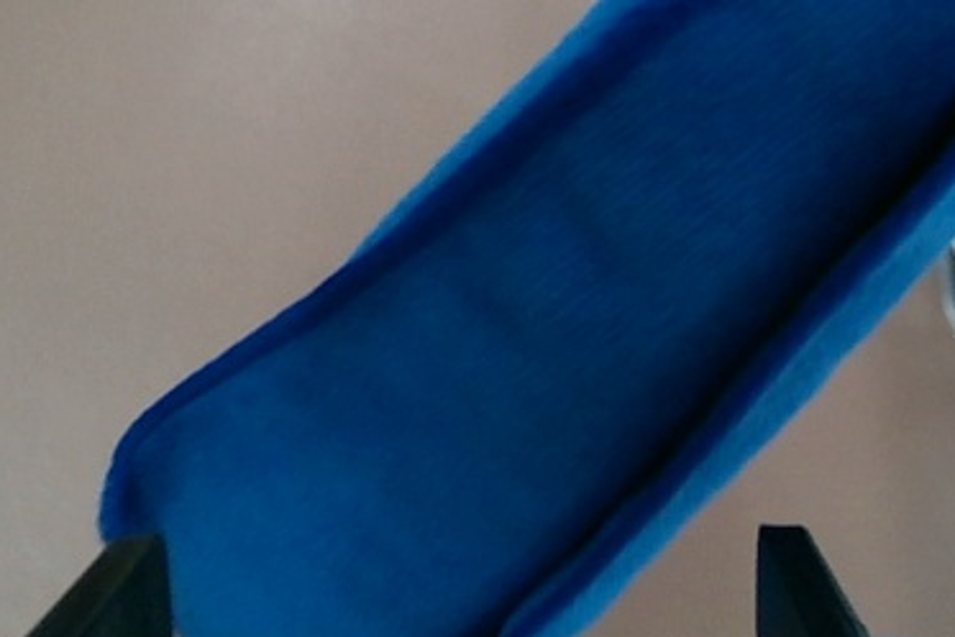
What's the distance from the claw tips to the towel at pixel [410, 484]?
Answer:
15 millimeters.
